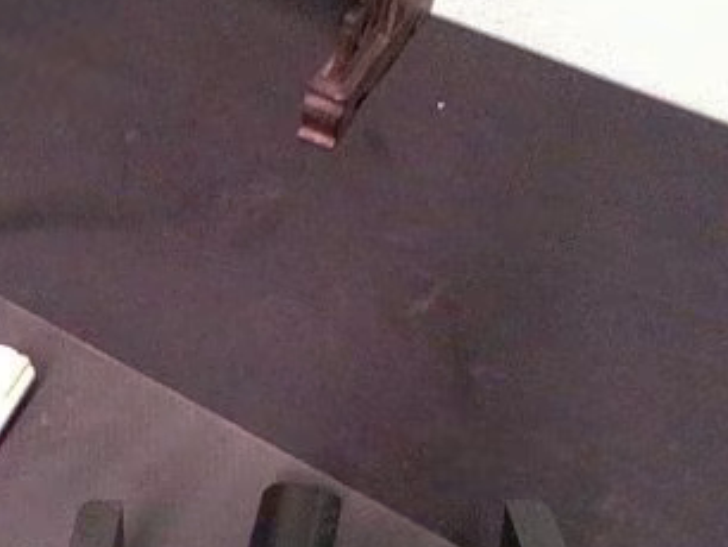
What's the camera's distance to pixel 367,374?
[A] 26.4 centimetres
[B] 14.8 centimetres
[A]

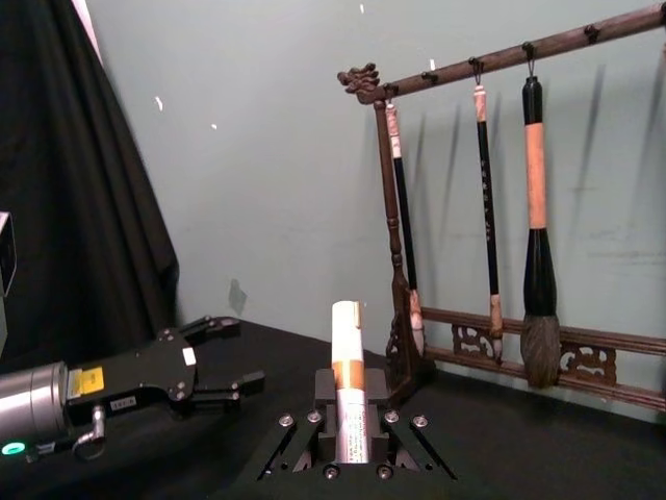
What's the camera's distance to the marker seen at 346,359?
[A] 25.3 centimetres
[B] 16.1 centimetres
[B]

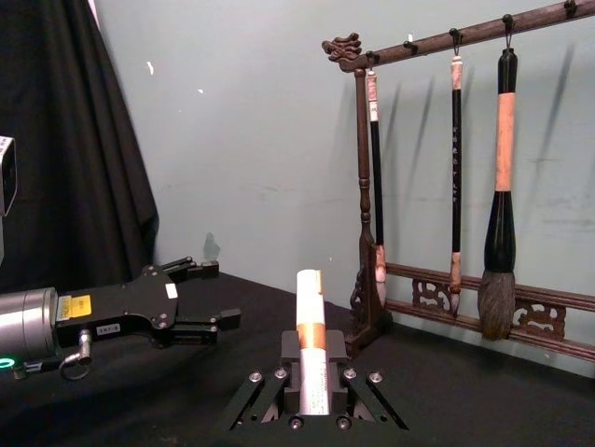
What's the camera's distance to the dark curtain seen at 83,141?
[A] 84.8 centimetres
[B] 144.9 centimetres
[A]

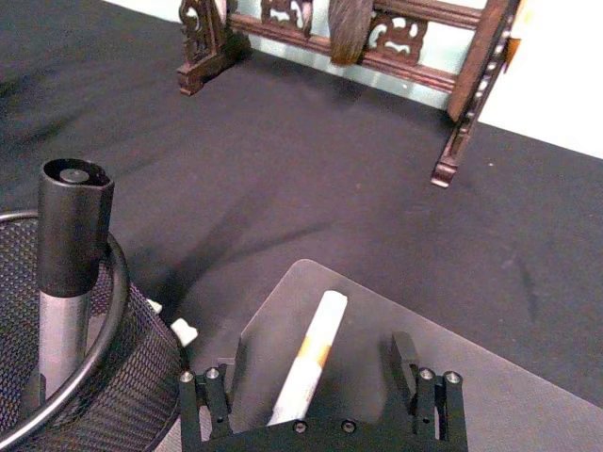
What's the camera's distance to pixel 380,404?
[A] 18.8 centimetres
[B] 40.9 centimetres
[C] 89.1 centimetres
[A]

